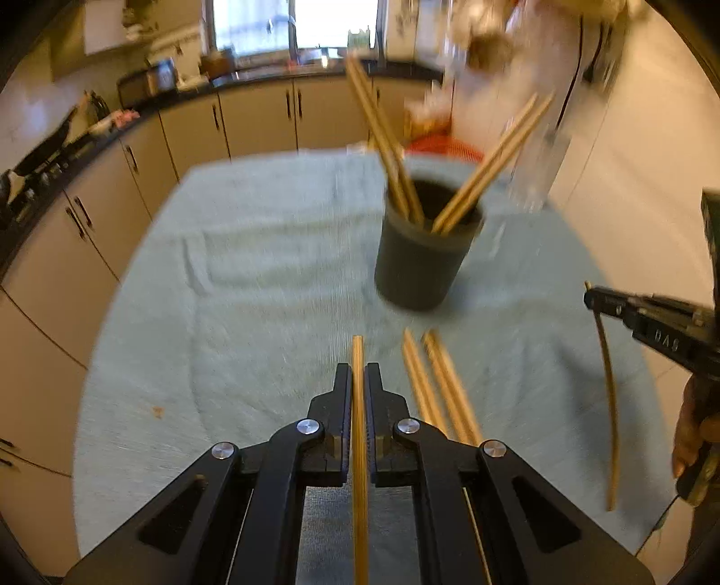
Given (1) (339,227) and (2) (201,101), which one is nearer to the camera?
(1) (339,227)

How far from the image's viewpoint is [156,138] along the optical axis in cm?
92.2

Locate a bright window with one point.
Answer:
(301, 20)

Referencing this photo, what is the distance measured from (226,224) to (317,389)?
25.2 centimetres

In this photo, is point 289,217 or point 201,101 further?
point 201,101

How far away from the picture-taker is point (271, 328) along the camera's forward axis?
0.24m

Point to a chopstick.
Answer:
(358, 450)

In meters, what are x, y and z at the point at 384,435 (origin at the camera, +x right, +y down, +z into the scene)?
(0.008, 0.040, 0.075)

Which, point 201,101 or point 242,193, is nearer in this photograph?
point 242,193

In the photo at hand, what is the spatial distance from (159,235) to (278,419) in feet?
1.03

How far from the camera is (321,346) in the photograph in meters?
0.24

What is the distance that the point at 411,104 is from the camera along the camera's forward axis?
38.08 inches

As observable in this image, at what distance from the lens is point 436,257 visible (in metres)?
0.21

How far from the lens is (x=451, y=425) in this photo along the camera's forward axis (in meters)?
0.20

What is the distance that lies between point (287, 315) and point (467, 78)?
112.9cm

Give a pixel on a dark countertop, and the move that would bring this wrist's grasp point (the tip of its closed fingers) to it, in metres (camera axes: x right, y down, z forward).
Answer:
(252, 78), offset (-0.487, -1.062, 0.776)

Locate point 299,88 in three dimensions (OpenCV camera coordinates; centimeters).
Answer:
(-27.1, -97.6, 98.5)

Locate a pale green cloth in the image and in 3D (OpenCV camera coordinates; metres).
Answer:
(269,269), at (-0.094, -0.033, 0.286)

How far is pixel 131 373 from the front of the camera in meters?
0.20

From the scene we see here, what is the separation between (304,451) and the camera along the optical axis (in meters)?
0.07

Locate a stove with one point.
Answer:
(43,170)

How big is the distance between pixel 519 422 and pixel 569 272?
255 millimetres
